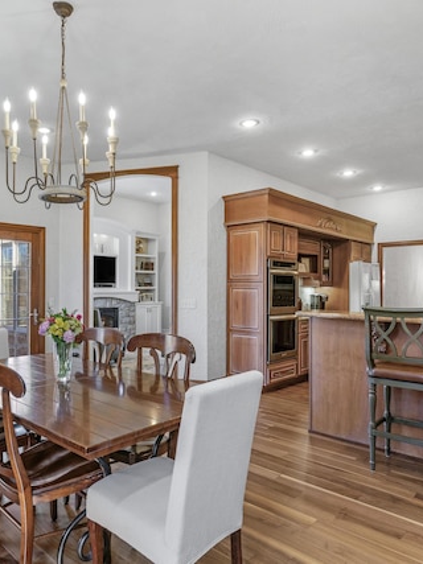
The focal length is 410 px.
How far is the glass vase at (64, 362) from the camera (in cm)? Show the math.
Edges: (63, 342), (63, 383)
True size ≈ 23.6 cm
Apparent size = 383 - 342 = 41 px
Depth = focal length · true size / apparent size = 410 · 23.6 / 41 = 236.0 cm
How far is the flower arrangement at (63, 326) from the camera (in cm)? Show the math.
Edges: (38, 326), (83, 326)
True size ≈ 25.2 cm
Apparent size = 83 - 38 = 45 px
Depth = focal length · true size / apparent size = 410 · 25.2 / 45 = 229.6 cm
